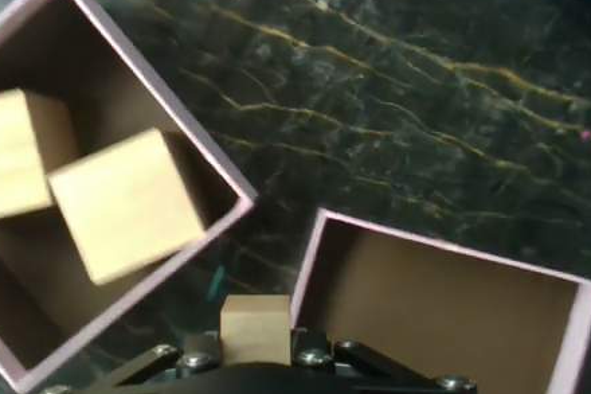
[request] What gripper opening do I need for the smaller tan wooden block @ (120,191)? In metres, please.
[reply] 0.061 m
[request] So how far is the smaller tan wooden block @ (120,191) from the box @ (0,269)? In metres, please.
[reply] 0.107 m
